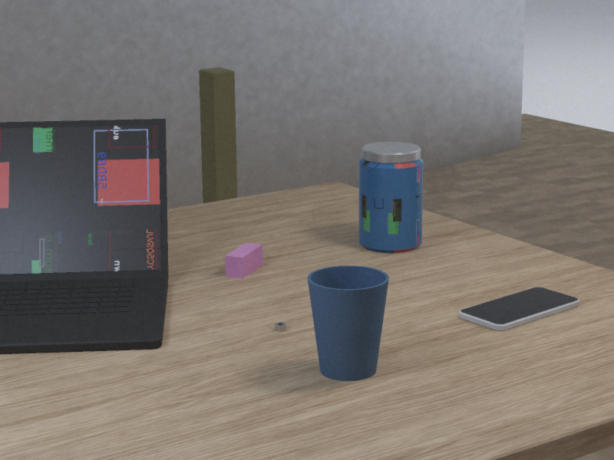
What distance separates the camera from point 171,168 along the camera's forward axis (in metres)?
5.222

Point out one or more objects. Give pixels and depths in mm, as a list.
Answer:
- block [243,260]: 1675 mm
- phone [519,308]: 1529 mm

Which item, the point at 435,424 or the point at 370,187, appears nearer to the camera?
the point at 435,424

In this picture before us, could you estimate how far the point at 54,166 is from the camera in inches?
65.89

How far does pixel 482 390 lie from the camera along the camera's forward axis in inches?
51.62

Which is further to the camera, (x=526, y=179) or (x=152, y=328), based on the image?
(x=526, y=179)

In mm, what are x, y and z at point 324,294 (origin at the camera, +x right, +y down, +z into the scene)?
(17, 65, 1310)

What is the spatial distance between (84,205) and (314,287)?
46.0 centimetres

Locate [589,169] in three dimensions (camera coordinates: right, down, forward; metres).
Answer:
(1.397, -0.302, 6.460)

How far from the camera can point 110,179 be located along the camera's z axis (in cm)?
167.4

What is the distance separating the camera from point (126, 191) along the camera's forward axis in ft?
5.483

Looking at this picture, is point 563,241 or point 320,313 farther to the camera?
point 563,241

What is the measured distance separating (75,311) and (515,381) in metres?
0.520

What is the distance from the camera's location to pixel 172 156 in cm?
521.4

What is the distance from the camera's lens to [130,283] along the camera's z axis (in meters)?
1.620

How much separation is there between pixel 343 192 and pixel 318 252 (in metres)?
0.345

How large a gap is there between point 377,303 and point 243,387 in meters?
0.161

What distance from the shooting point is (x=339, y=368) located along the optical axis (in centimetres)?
133.4
